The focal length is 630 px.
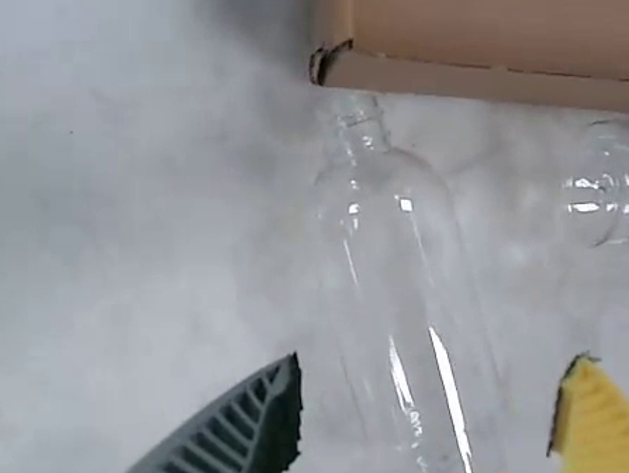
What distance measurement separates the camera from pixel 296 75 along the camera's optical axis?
196mm

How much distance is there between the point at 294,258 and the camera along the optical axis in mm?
198

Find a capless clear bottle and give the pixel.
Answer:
(413,337)

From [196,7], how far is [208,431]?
0.439 feet

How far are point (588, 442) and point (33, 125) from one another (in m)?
0.168

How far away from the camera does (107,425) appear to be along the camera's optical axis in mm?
195

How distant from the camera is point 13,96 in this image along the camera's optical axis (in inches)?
7.46

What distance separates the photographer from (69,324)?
0.632ft

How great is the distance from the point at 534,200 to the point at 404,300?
2.10 inches

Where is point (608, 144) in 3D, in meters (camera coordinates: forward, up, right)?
(0.204, 0.030, 0.095)

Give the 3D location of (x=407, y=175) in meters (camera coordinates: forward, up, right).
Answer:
(0.197, 0.019, 0.029)

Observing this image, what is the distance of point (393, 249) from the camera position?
20.0 cm

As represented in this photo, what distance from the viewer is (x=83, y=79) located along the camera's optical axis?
191 mm

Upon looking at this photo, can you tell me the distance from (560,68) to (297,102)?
3.26 inches

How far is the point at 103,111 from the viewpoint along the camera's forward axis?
192 mm
